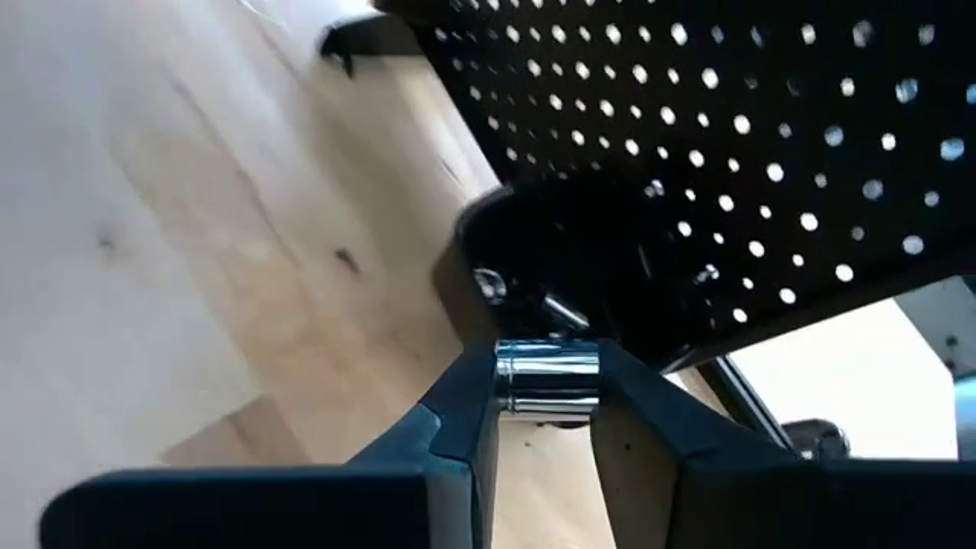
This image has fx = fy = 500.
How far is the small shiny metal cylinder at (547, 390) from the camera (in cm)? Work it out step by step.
Physical span ≈ 1.6 cm
Opposite edges: (547, 340), (547, 421)
Apparent span = 421 - 340 = 81 px
Distance = focal length · physical span / apparent span = 500 · 1.6 / 81 = 9.9 cm
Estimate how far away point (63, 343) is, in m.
0.185
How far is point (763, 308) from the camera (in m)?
0.236
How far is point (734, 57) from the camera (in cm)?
21.1
